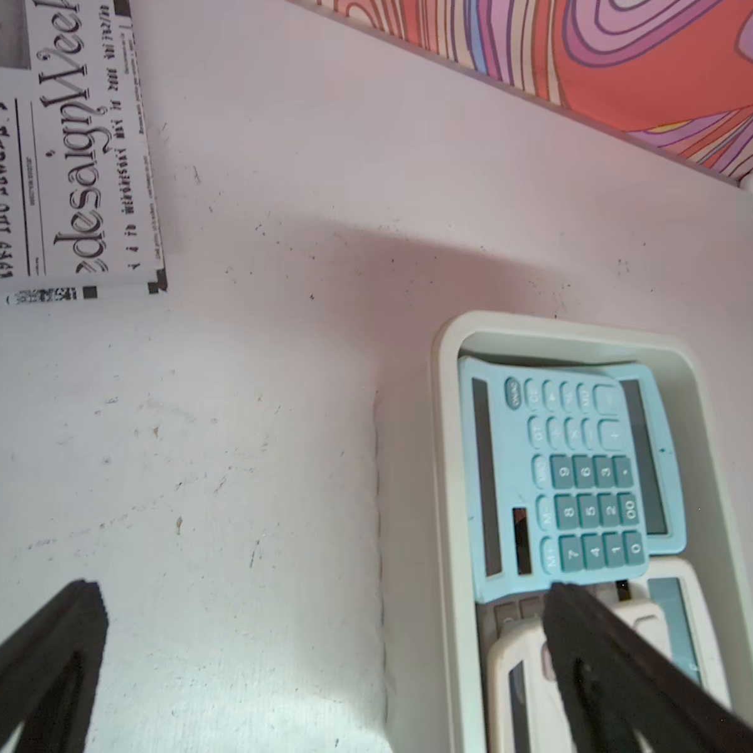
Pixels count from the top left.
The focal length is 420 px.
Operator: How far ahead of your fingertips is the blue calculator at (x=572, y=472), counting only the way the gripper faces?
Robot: 5.4 in
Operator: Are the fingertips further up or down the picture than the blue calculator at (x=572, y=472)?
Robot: down
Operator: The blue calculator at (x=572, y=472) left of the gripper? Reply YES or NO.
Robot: NO
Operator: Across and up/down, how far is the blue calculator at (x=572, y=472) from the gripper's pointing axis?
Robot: right by 5.3 in; down by 3.1 in
